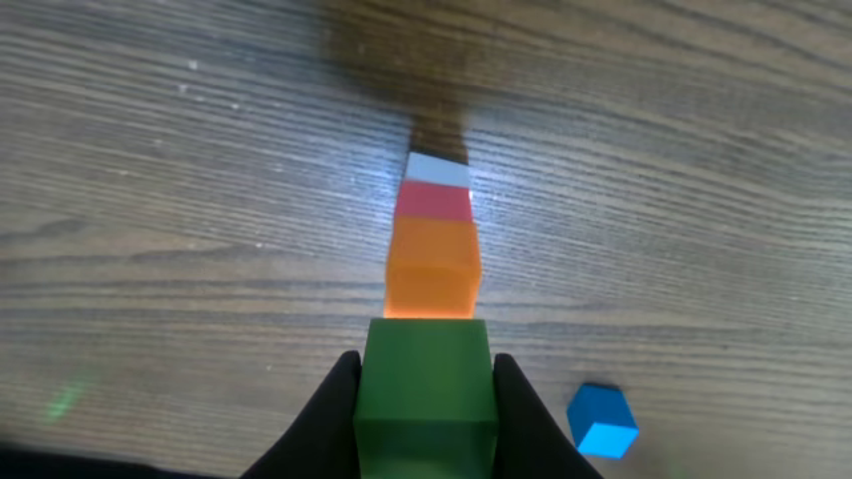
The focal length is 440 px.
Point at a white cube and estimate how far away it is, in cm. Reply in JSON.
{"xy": [437, 169], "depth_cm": 17.1}
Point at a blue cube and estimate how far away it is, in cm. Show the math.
Position in the image: (602, 419)
Opposite edges: (567, 416), (636, 425)
Apparent span = √((636 − 567)² + (425 − 416)²) = 70 px
Actual span ≈ 3.6 cm
Distance = focal length × actual span / apparent span = 440 × 3.6 / 70 = 22.6 cm
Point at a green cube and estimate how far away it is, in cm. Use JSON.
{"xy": [426, 379], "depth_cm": 8.3}
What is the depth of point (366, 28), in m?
0.156
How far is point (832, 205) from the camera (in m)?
0.186
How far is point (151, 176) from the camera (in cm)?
18.9
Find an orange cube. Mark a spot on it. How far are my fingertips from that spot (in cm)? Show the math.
Where the fingertips would meet: pixel (425, 378), depth ≈ 9.9 cm
Orange cube: pixel (431, 272), depth ≈ 11.9 cm
Ahead = object depth − fingertip depth = 11.9 − 9.9 = 2.0 cm
Right of the fingertips ≈ 0.2 cm
Down from the fingertips ≈ -2.3 cm
Distance = √(ahead² + right² + down²) = √(2.0² + 0.2² + (-2.3)²) = 3.1 cm
